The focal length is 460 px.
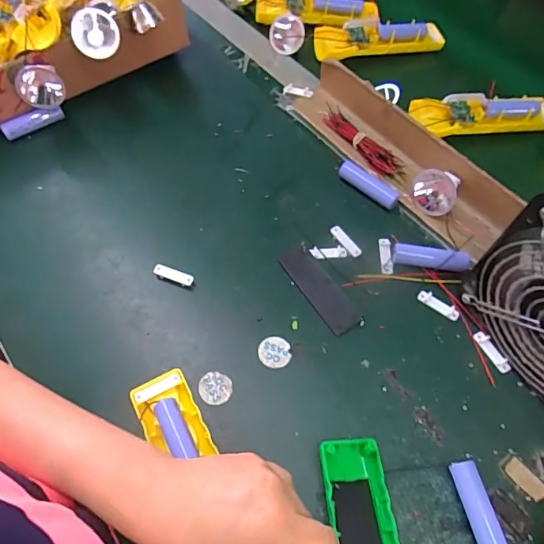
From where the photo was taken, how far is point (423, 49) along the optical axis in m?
0.599

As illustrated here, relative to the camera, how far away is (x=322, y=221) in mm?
453

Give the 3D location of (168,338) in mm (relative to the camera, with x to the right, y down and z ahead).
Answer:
(-89, 57, 390)

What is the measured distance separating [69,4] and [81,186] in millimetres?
210

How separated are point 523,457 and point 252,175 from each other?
1.137 ft

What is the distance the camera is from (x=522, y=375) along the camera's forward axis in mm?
369

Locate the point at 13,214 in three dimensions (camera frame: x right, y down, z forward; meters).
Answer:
(-0.258, -0.057, 0.451)

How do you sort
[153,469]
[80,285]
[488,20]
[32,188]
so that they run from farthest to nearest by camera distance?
1. [488,20]
2. [32,188]
3. [80,285]
4. [153,469]

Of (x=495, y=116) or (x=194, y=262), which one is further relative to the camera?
(x=495, y=116)

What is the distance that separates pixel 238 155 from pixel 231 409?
0.889ft

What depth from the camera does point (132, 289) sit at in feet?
1.361

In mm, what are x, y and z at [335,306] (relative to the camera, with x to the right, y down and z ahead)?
(56, 30, 404)

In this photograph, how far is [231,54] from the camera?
22.89 inches

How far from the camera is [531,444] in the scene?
1.147ft

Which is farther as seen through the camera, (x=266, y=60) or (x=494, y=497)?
(x=266, y=60)

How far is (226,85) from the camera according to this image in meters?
0.557

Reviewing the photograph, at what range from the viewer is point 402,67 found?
1.994ft

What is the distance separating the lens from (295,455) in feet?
1.131

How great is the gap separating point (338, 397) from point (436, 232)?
0.190 metres

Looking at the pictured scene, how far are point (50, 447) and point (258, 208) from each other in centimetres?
28.5

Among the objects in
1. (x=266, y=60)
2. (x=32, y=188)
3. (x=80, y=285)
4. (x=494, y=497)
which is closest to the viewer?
(x=494, y=497)

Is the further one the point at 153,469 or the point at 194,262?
the point at 194,262

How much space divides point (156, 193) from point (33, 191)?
0.416ft
